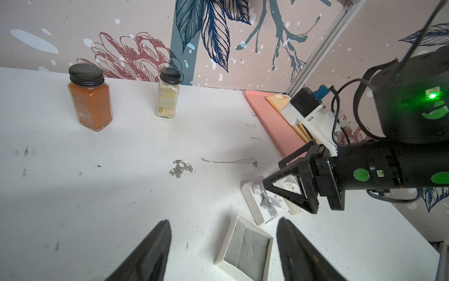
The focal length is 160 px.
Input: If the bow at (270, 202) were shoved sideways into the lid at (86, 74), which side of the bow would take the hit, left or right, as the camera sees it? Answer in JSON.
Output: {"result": "left"}
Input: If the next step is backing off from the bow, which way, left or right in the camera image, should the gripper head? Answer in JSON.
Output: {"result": "left"}
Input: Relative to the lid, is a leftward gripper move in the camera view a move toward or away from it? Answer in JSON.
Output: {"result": "toward"}
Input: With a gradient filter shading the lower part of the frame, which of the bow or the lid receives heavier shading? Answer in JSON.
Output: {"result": "the bow"}
